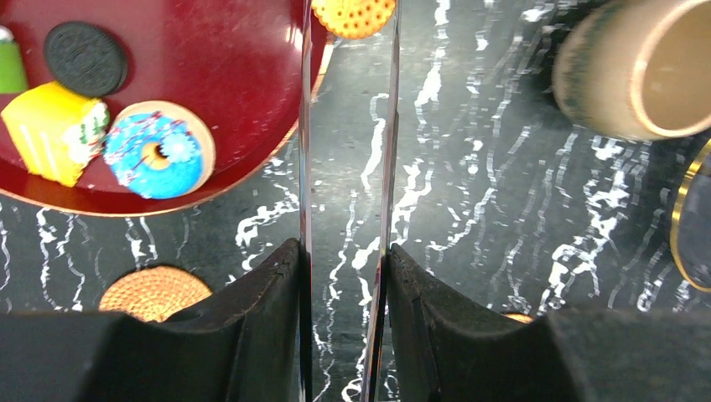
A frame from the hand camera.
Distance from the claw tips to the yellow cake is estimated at 200 mm.
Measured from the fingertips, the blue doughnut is 181 mm away.
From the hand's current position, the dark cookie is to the left.
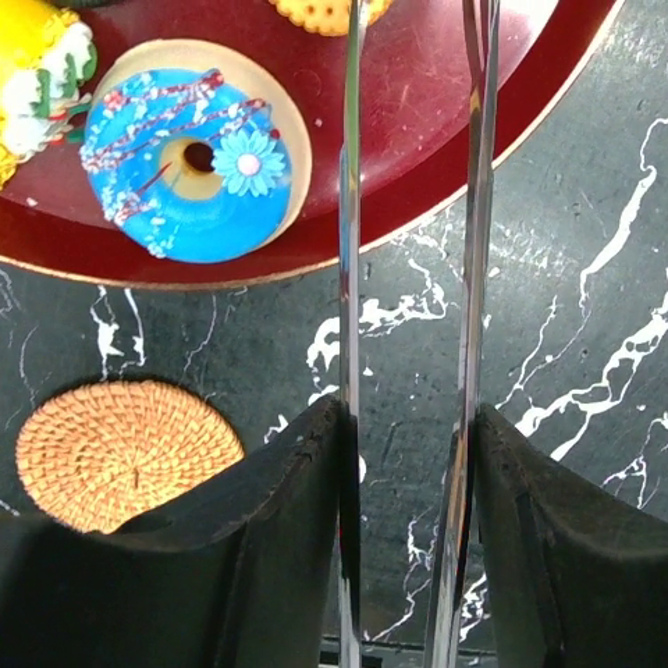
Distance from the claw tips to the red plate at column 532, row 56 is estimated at 128 mm.
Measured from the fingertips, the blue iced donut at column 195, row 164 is 117 mm away.
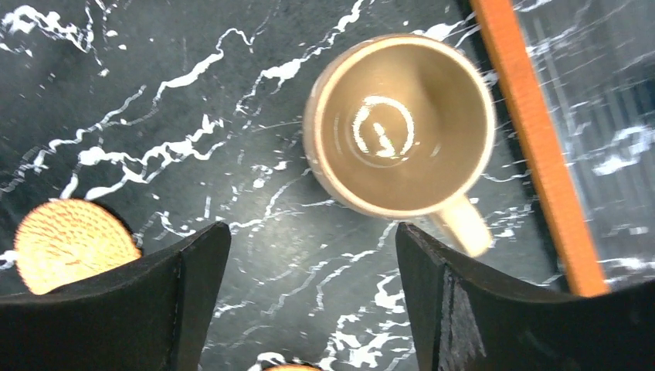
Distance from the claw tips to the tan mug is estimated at 118 mm.
